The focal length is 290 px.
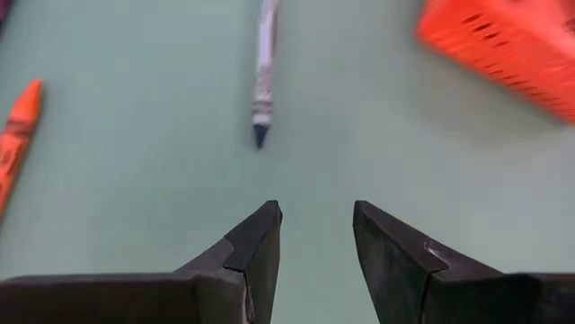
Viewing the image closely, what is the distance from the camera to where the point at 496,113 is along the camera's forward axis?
16.5 cm

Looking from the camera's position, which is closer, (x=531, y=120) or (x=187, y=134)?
(x=187, y=134)

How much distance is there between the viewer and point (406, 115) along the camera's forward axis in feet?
0.51

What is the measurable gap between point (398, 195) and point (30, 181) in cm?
17.0

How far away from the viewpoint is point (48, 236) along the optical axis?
0.402ft

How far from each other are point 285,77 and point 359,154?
0.176ft

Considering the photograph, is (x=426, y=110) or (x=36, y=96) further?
(x=426, y=110)

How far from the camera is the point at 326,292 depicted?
0.486 ft

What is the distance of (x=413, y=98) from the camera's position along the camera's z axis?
15.5 centimetres

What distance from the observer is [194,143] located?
0.437 ft

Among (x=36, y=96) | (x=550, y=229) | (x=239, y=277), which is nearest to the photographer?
(x=239, y=277)

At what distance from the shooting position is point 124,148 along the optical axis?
5.02 inches

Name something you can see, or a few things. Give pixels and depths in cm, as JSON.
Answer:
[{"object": "blue-grey crayon", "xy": [262, 81], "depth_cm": 13.8}, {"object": "orange crayon", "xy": [16, 144], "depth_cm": 11.5}]

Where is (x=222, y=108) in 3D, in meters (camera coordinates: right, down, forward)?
(-0.031, -0.026, 0.135)

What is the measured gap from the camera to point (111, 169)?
0.416 ft

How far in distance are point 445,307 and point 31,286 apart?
2.52 inches

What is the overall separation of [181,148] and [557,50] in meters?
0.16

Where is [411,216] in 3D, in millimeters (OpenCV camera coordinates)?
(65, 28, 156)
